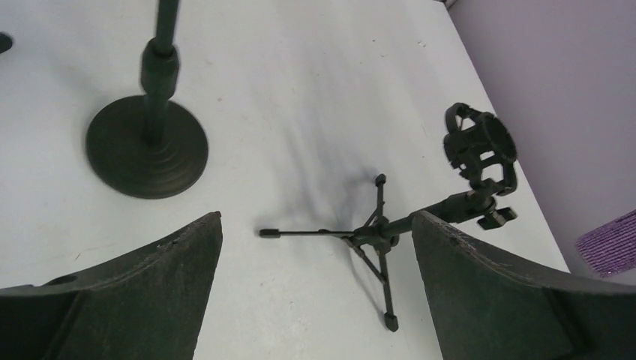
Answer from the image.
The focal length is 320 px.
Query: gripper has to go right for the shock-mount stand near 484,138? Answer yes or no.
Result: Yes
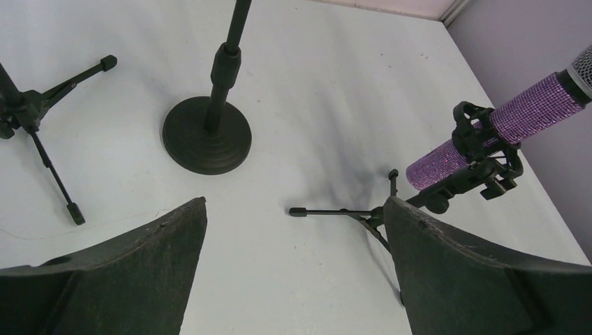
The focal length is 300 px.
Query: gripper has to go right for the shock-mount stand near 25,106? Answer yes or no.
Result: No
